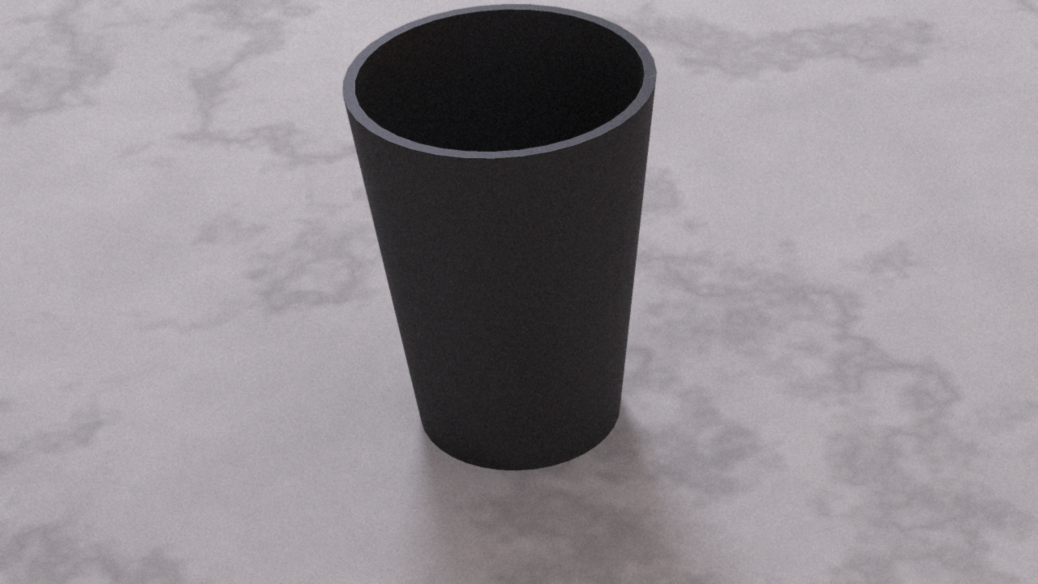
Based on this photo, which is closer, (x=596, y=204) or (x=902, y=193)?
(x=596, y=204)

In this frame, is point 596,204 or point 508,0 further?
point 508,0

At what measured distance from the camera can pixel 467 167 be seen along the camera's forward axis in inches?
21.13

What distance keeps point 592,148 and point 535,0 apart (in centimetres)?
28.5

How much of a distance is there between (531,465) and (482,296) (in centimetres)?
5.8

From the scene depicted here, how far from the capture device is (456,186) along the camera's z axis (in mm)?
541

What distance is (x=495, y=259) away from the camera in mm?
554

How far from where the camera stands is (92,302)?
67.4cm

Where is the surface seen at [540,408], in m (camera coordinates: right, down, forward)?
(0.005, 0.029, 0.587)

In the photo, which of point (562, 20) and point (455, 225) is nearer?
point (455, 225)

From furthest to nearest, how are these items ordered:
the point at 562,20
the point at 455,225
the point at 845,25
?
the point at 845,25 → the point at 562,20 → the point at 455,225

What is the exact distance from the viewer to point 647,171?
719 mm

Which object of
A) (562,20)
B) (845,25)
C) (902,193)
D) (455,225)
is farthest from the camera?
(845,25)

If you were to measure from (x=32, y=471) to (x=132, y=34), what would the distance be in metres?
0.24

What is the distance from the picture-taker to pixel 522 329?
56.9 cm

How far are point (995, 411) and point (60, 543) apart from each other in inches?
9.60

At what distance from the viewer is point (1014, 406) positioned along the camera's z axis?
2.008 feet

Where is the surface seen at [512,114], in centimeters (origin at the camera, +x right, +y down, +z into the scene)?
(-0.2, -4.6, 60.8)

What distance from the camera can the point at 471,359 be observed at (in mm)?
577

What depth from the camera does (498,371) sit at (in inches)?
22.76

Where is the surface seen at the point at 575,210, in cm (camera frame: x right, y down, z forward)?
(1.3, -1.9, 55.0)

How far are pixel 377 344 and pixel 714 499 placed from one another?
11.5 centimetres

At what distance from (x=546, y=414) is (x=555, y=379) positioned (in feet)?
0.04
